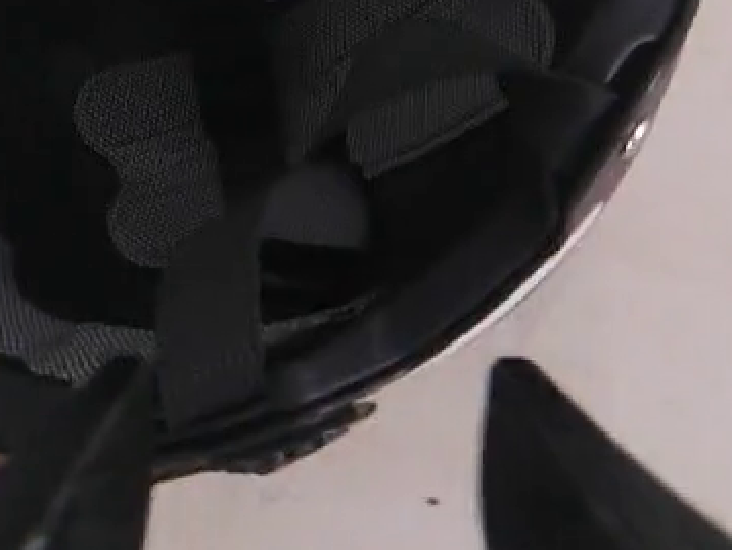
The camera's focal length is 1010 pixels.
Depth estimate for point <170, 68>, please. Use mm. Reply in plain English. Looking through the camera, point <170, 68> is about 345 mm away.
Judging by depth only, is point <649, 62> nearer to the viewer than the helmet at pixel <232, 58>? Yes.
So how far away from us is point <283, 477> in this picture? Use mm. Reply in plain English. Point <283, 477> is at a depth of 350 mm.
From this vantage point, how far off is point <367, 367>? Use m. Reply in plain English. From where the picture was taken, point <367, 367> is about 0.18 m away.
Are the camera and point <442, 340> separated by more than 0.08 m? Yes.
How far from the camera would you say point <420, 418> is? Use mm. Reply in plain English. From the viewpoint of this photo, point <420, 418> is 351 mm away.
